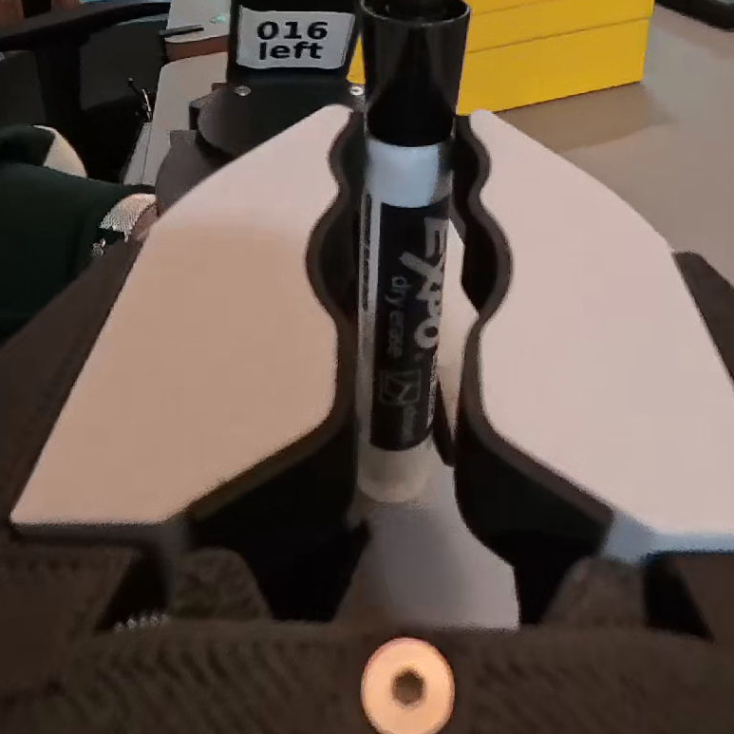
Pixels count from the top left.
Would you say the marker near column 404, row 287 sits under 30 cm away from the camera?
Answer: yep
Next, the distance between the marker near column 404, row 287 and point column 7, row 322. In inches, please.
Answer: roughly 10.6 in
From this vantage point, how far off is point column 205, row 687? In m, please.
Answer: roughly 0.059 m
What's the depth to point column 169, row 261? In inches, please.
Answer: roughly 3.7 in
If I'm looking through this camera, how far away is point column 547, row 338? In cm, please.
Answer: roughly 8.4 cm
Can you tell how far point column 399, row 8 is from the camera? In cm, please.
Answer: roughly 11.3 cm
